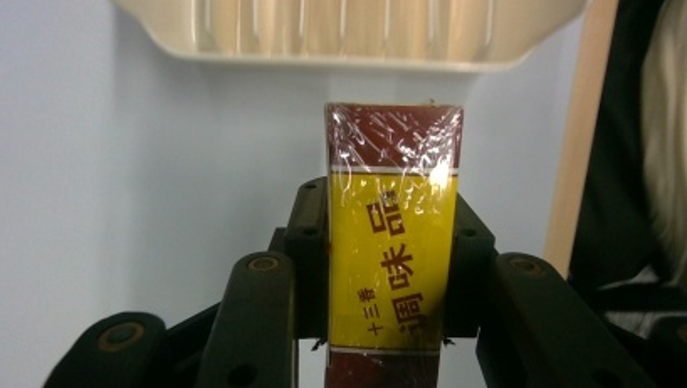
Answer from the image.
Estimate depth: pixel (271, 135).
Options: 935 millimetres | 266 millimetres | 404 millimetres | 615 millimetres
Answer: 266 millimetres
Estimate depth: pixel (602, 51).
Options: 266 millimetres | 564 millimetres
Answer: 266 millimetres
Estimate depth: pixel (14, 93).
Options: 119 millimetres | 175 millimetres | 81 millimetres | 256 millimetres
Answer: 256 millimetres
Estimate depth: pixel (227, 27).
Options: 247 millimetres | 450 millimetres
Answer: 247 millimetres
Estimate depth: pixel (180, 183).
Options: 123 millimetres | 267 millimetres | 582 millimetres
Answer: 267 millimetres
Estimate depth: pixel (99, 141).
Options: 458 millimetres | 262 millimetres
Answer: 262 millimetres
